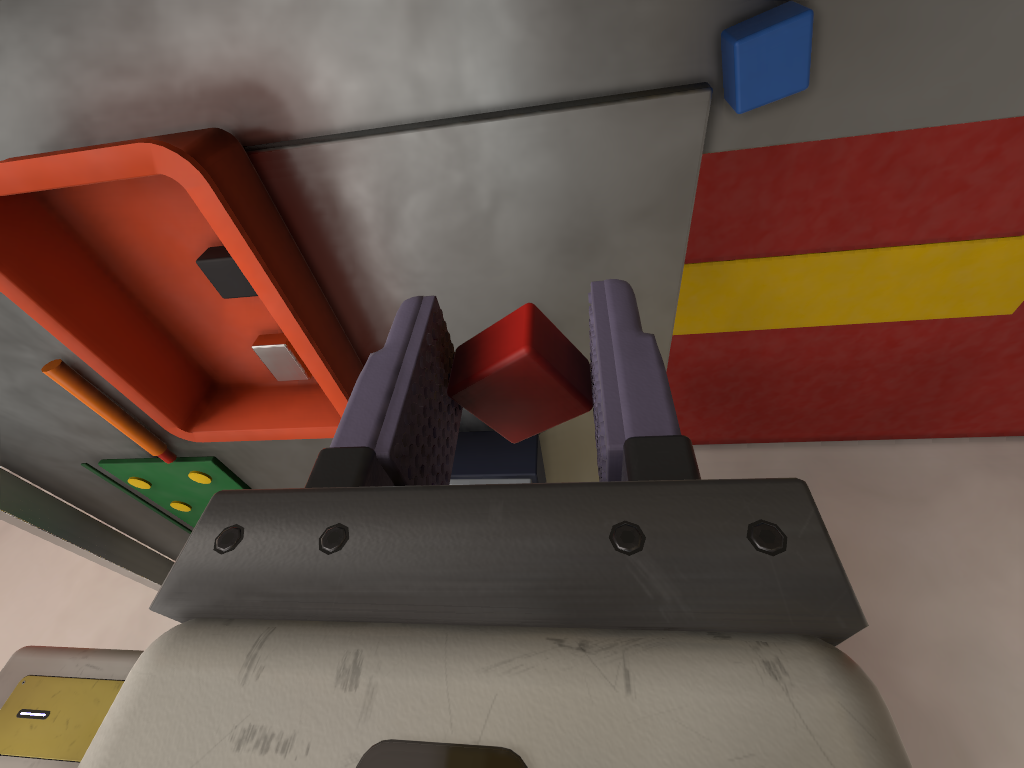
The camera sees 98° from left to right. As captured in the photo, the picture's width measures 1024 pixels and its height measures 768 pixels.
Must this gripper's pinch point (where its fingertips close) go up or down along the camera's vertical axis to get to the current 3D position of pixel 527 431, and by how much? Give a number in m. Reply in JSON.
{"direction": "down", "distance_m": 0.027}

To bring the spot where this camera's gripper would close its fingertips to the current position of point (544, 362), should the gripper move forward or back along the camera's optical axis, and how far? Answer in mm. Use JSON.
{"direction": "back", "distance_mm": 21}

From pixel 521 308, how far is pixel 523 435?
0.038m

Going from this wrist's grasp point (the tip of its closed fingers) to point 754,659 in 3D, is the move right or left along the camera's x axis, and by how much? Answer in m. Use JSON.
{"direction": "right", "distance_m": 0.024}

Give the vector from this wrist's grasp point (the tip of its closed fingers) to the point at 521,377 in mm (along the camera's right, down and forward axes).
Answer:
(0, 11, -17)

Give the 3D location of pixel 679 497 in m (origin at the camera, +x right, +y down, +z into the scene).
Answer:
(0.024, 0.016, 0.063)

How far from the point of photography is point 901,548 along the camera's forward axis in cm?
147.8

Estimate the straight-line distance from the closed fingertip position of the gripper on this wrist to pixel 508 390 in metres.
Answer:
0.020

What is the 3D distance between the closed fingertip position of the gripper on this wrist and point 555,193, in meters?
0.157

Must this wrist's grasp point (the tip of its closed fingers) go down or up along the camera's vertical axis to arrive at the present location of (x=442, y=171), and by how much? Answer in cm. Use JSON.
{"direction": "up", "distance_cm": 10.6}

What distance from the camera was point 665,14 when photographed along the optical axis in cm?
19.9

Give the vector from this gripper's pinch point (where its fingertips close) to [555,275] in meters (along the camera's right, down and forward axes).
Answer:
(0.026, -0.059, 0.162)

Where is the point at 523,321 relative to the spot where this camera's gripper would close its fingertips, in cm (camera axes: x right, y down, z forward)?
(0.0, -0.3, -1.6)

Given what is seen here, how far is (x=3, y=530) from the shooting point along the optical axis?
81.15 inches

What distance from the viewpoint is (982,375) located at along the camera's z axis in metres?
1.467

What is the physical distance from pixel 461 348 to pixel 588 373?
0.124ft

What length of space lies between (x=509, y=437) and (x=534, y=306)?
4.0 centimetres

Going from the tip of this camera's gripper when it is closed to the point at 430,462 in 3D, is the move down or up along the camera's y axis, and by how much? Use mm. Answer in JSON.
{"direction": "down", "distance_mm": 32}

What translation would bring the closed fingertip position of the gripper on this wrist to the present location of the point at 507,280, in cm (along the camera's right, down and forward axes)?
(-0.6, -5.7, 16.8)

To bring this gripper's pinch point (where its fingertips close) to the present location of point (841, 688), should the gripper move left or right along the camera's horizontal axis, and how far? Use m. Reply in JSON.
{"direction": "right", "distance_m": 0.032}
